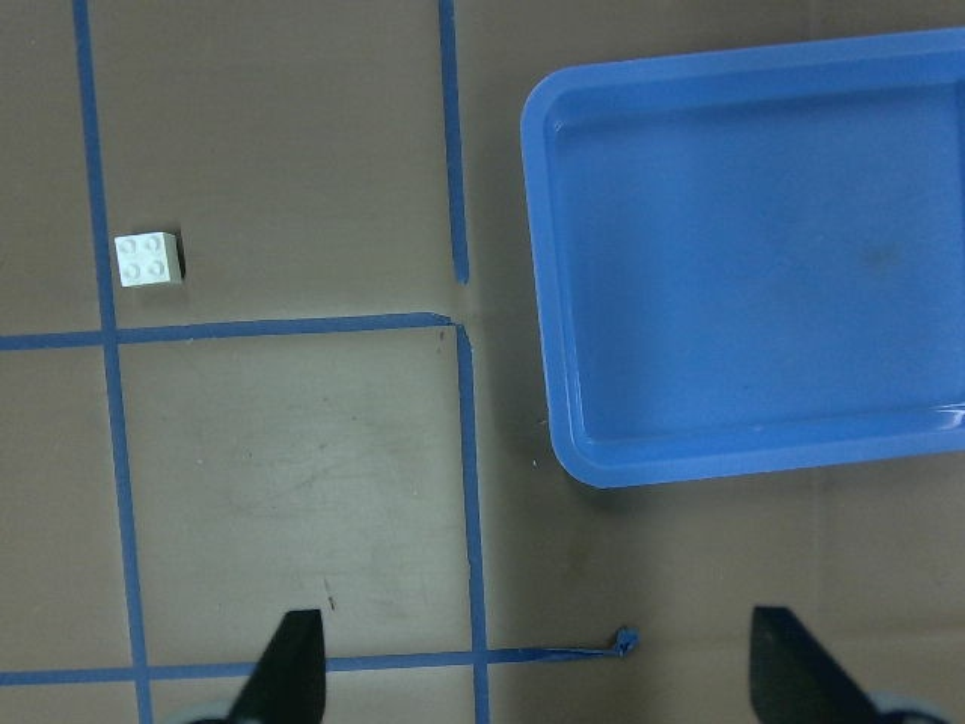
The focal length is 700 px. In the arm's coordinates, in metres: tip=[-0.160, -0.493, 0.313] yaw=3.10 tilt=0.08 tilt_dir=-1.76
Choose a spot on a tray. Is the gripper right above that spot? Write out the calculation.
Tray: pixel (748, 257)
Where the gripper would land: (503, 431)
Error right in the image: about 0.167 m
Error up in the image: about 0.114 m
Image right, in the arm's axes = (cos(yaw), sin(yaw)) = (cos(3.10), sin(3.10)) = (-0.999, 0.042)
Image up, in the arm's axes = (-sin(yaw), cos(yaw)) = (-0.042, -0.999)
Move = error right * image right + error up * image up = 0.167 * (-0.999, 0.042) + 0.114 * (-0.042, -0.999) = (-0.172, -0.107) m
Target = tip + move = (-0.160, -0.493) + (-0.172, -0.107) = (-0.332, -0.600) m
Length of the move = sqrt((-0.172)^2 + (-0.107)^2) = 0.203 m
Lined up (within 0.02 m)? 0.203 >= 0.02, so no
